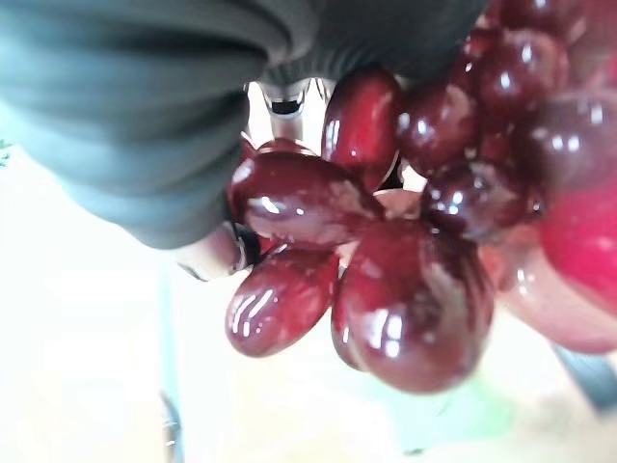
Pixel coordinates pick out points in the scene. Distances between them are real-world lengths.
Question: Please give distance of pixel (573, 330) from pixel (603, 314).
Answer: 0.8cm

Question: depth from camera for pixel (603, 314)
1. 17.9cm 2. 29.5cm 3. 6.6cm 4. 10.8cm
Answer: 3

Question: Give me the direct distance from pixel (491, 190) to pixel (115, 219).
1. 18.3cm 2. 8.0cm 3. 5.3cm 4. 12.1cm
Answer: 2

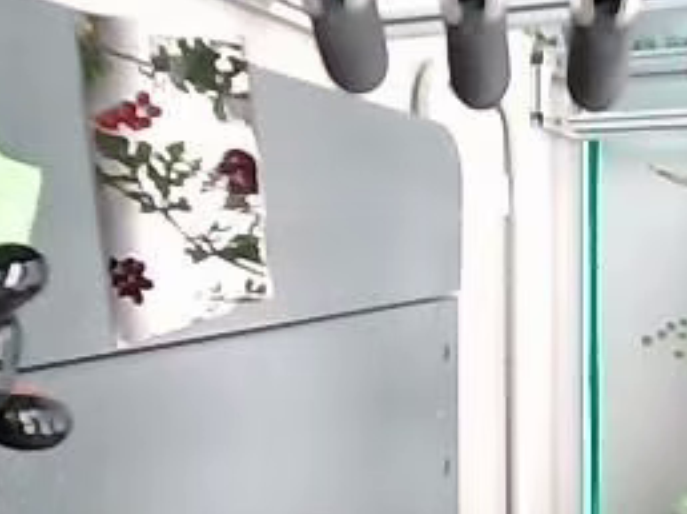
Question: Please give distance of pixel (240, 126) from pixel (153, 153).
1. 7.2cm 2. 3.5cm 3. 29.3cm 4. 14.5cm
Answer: 1

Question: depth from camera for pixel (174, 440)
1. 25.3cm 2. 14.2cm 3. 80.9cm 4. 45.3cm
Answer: 4

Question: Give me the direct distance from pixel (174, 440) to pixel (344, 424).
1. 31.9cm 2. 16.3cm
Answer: 2

